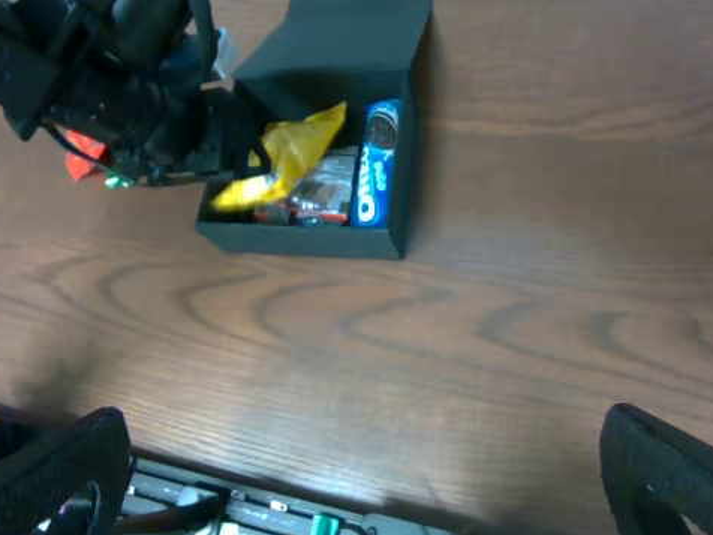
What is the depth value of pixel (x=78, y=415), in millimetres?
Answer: 530 mm
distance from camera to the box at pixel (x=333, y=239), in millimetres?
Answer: 479 mm
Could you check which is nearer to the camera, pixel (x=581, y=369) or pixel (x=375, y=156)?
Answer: pixel (x=581, y=369)
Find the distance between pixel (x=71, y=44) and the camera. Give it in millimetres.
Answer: 275 mm
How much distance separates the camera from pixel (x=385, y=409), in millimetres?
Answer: 454 mm
